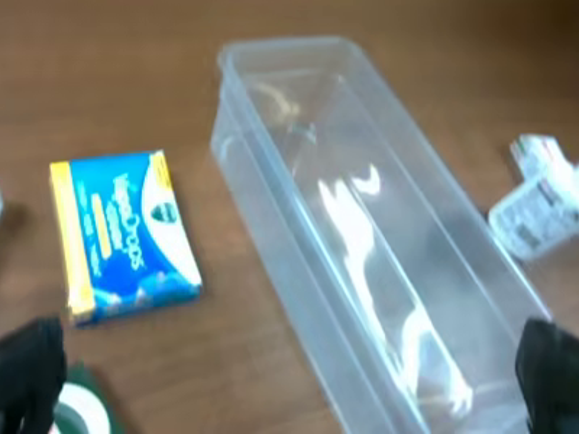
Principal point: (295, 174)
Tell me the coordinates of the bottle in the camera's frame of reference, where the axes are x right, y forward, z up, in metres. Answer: (0.227, 0.413, -0.033)
